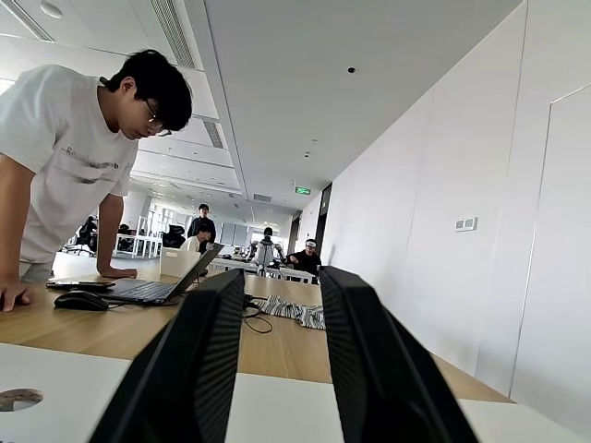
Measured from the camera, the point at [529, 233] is 1.06 m away.
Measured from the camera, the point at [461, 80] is 1.62 m away.
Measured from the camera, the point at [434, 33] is 1.56 m away.
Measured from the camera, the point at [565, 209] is 0.94 m away.
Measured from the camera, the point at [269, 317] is 0.73 m away.
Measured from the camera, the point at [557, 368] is 0.88 m away.
